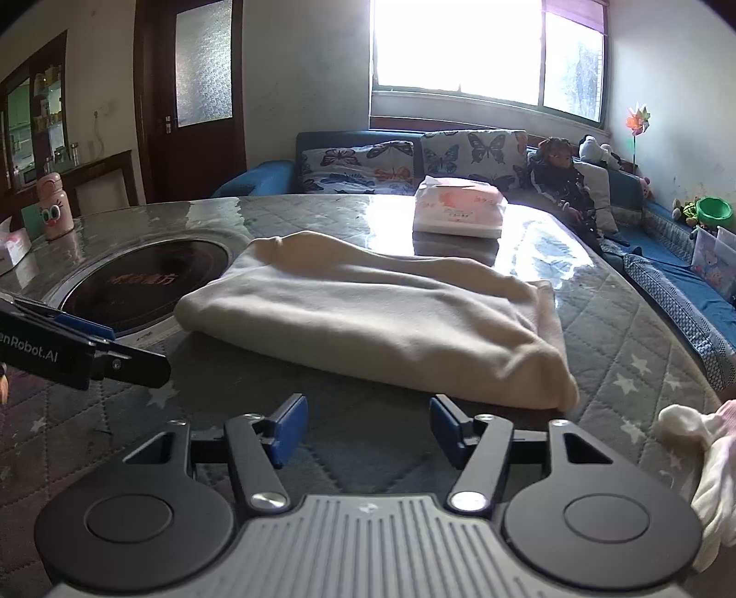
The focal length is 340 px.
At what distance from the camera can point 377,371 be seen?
20.3 centimetres

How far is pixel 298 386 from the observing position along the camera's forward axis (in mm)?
210

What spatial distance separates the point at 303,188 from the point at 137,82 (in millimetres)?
1610

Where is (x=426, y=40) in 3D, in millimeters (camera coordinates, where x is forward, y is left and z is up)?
(1980, -458, 2158)

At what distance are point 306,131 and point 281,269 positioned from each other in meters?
1.893

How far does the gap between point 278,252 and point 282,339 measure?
119 mm

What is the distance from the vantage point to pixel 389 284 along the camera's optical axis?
0.918 feet

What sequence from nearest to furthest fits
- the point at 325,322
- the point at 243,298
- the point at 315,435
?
1. the point at 315,435
2. the point at 325,322
3. the point at 243,298

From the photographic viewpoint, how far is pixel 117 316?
0.905 feet

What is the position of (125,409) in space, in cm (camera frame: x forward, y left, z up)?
(18.1, 16.2, -6.1)

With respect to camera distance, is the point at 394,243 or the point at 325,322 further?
the point at 394,243

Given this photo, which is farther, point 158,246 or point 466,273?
point 158,246

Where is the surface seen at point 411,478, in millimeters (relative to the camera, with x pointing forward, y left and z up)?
(157, -22, -80)

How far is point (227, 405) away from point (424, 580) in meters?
0.183

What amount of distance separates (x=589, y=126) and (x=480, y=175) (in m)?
1.613

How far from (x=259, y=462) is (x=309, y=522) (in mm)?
24

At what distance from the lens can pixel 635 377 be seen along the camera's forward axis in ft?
0.681

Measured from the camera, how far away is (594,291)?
323 mm

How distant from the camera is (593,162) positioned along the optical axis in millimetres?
1696

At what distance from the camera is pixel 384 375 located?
20.2 cm

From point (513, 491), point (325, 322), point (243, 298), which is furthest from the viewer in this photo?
point (243, 298)

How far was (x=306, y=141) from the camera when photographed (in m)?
1.760
